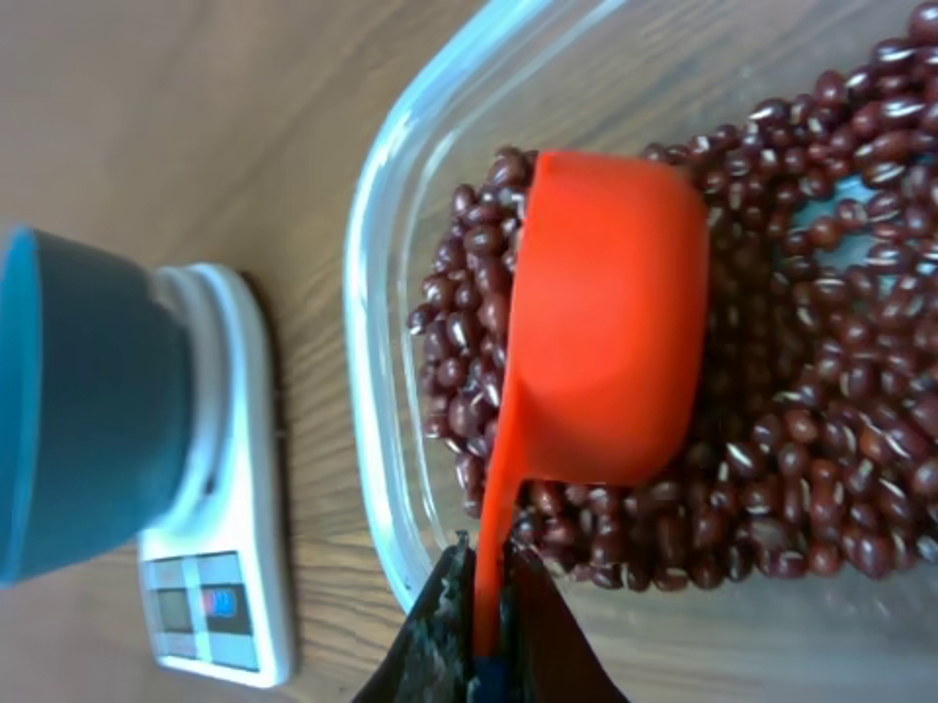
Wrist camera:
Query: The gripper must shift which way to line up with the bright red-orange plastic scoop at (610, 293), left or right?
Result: right
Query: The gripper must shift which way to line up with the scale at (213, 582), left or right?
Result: left
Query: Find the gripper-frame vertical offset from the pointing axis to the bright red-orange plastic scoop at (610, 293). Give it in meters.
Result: up: 0.039 m
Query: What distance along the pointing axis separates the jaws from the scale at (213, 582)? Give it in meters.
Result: around 0.167 m
